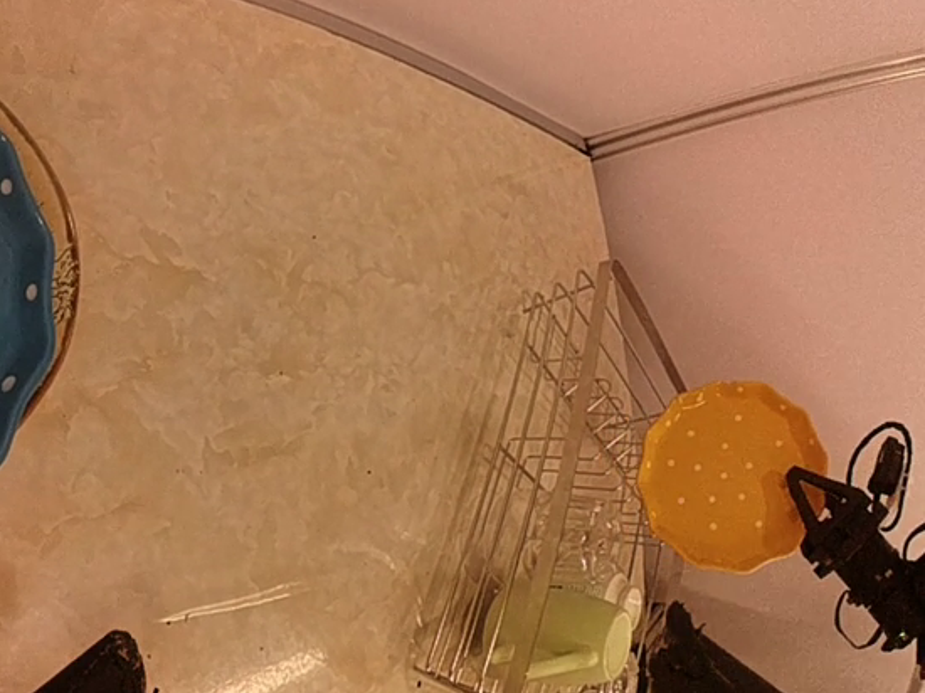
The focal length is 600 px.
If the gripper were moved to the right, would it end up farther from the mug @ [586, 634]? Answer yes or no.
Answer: No
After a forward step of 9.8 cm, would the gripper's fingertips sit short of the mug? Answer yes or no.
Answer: Yes
